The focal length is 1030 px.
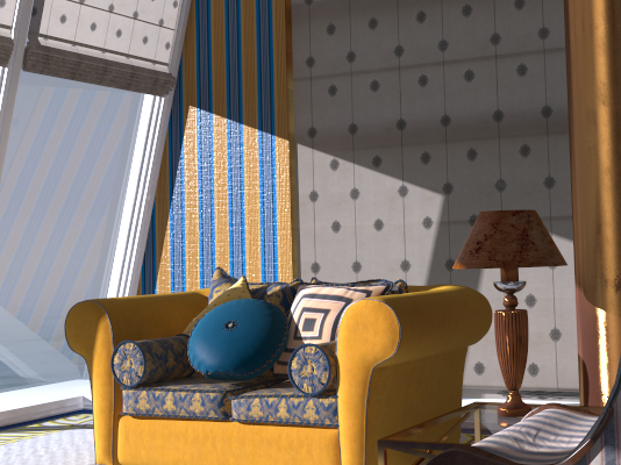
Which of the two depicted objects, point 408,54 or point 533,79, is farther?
point 408,54

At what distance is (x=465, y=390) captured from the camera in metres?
6.41

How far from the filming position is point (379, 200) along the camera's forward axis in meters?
6.63

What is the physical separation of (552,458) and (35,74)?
29926mm

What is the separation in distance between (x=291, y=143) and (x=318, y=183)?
1.13ft

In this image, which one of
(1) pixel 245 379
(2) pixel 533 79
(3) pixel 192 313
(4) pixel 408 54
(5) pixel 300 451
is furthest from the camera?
(4) pixel 408 54

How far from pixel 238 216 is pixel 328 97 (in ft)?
3.43

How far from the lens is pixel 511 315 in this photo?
3895 mm

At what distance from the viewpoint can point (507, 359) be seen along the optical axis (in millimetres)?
3911

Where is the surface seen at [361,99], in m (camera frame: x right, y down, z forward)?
(0.33, -0.87, 6.70)

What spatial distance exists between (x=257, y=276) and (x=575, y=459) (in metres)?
4.81

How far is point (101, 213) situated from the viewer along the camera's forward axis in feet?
106

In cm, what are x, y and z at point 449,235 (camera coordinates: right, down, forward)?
(87, 2, 638)

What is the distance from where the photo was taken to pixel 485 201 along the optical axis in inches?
246

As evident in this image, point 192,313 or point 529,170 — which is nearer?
point 192,313

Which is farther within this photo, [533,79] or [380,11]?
[380,11]

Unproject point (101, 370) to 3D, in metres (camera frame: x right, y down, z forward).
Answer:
(-0.97, 0.64, 4.99)

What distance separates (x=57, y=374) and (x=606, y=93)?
29347 millimetres

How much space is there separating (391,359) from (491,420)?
6086 mm

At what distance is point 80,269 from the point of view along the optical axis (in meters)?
31.9

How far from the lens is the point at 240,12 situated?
7155mm

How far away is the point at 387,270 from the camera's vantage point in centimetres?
660

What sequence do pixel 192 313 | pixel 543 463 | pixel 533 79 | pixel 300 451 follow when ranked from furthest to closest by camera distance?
1. pixel 533 79
2. pixel 192 313
3. pixel 300 451
4. pixel 543 463
